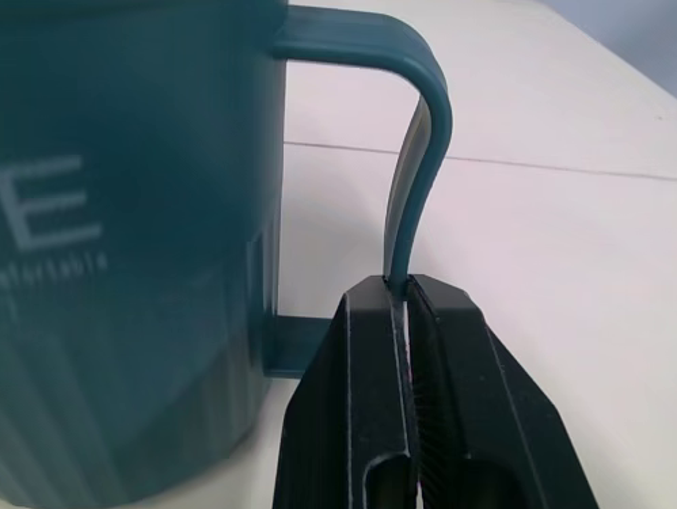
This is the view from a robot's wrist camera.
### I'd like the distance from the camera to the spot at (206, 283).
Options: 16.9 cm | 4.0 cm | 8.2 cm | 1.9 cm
8.2 cm

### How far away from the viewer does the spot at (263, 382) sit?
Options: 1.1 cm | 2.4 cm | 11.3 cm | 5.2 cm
11.3 cm

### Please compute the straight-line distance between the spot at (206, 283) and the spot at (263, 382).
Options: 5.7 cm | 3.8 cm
3.8 cm

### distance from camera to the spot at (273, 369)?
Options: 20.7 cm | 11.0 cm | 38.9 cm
11.0 cm

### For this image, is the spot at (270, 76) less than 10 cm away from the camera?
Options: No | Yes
Yes

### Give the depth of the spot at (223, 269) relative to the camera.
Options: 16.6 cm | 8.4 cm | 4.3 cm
8.4 cm

